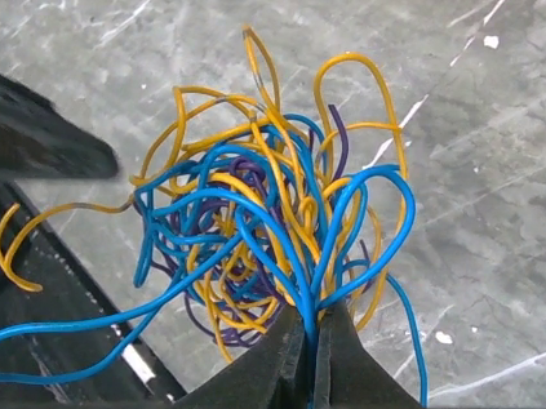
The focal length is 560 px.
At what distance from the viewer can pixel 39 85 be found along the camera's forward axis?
0.410 m

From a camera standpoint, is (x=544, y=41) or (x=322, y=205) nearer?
(x=322, y=205)

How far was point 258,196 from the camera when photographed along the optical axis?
5.78 inches

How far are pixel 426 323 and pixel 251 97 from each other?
15.7 cm

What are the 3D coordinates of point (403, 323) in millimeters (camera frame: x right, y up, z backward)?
(65, -59, -271)

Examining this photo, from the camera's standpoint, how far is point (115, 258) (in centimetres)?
36.8

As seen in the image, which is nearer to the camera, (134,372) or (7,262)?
(134,372)

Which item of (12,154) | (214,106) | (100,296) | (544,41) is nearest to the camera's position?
(12,154)

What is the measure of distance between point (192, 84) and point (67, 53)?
4.27 inches

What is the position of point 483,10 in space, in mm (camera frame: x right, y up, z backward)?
(100, 92, -261)

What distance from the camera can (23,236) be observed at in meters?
0.405

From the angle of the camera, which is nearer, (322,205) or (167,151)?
(322,205)

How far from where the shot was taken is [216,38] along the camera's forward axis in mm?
337

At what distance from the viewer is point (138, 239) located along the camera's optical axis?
0.359 meters

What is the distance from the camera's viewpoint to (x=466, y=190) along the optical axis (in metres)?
0.260

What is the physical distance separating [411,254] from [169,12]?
20.9cm

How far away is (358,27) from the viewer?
0.961 feet

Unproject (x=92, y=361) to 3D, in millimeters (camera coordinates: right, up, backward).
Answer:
(-115, -102, -371)

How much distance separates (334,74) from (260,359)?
0.225 metres

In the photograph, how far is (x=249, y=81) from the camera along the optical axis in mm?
324

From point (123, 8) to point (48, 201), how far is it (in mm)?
138

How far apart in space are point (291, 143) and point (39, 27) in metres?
0.330

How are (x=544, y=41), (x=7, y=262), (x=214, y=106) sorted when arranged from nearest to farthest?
(x=544, y=41)
(x=214, y=106)
(x=7, y=262)
